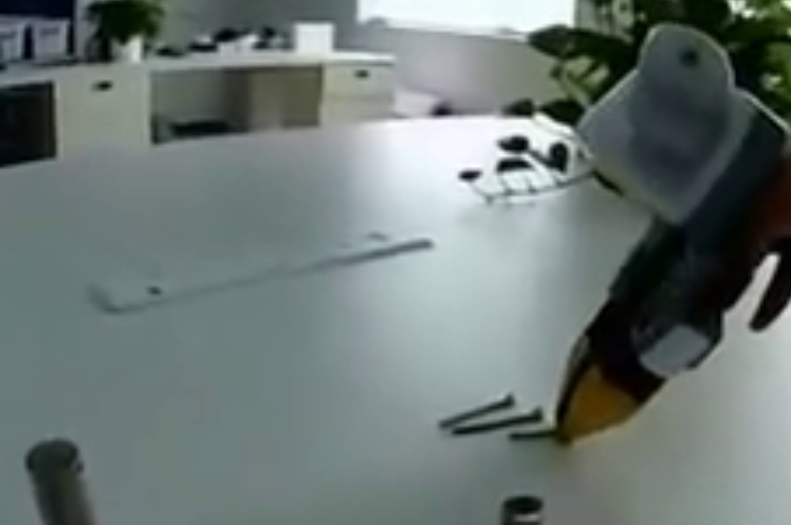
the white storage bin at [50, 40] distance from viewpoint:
441.1 centimeters.
